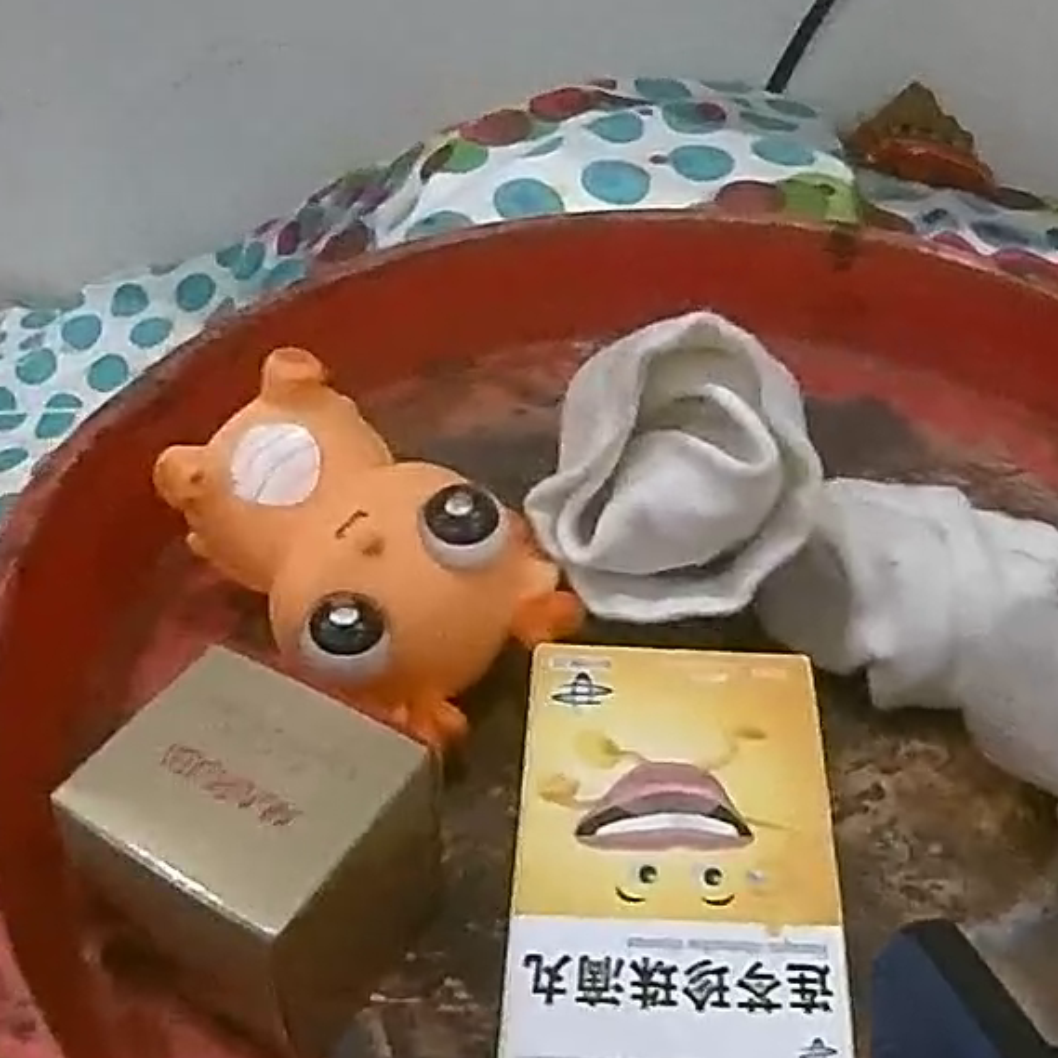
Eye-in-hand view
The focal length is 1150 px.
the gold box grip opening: 5.9 cm
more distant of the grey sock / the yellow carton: the grey sock
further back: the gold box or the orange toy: the orange toy
